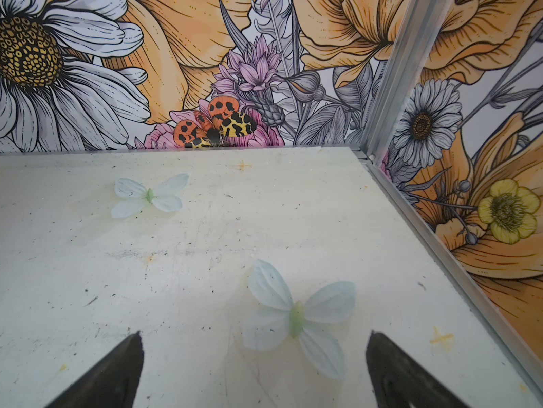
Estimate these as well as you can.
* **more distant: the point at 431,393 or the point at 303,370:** the point at 303,370
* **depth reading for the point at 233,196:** 316 millimeters
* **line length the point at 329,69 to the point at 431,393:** 427 millimeters
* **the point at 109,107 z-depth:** 371 millimeters
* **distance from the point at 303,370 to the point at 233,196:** 208 millimeters
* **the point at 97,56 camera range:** 328 millimeters
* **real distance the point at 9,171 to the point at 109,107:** 170 millimeters
